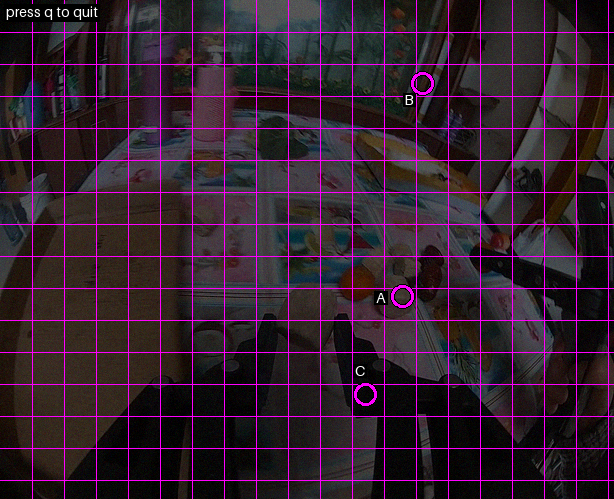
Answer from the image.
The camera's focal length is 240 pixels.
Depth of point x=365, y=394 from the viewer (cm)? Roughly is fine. 7
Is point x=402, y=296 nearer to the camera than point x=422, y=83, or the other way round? point x=402, y=296
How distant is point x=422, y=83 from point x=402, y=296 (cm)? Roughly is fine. 154
